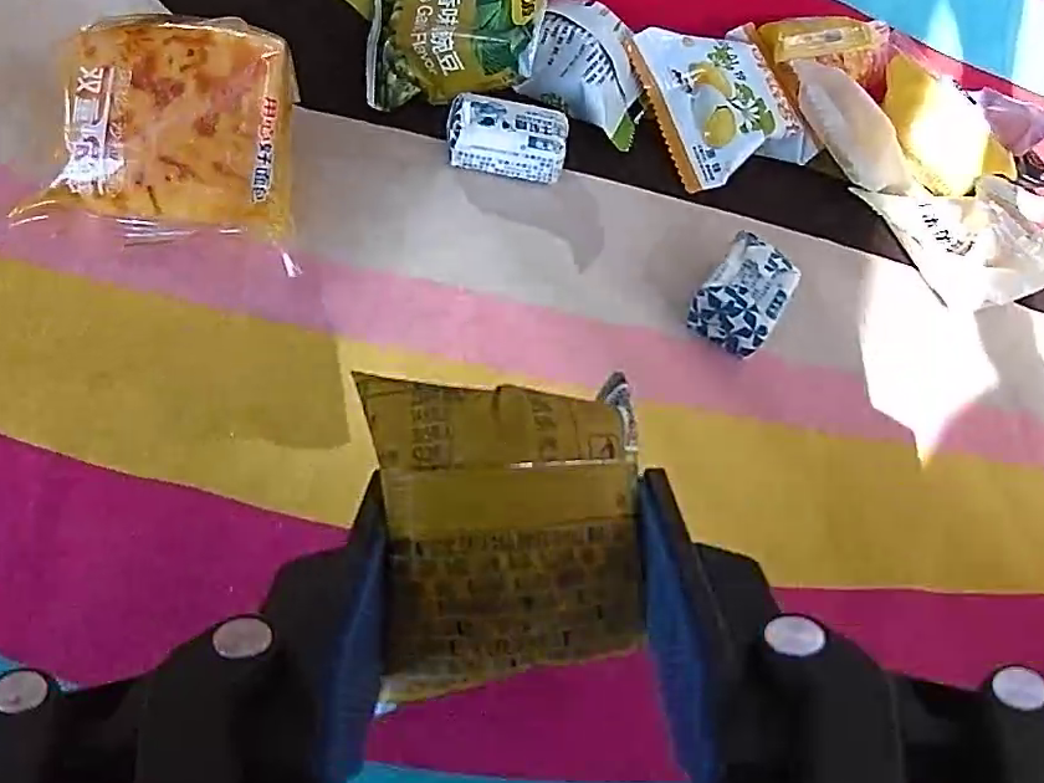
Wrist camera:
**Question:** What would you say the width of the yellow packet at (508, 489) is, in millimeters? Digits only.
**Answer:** 35

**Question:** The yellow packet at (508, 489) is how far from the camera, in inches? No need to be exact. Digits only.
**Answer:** 4

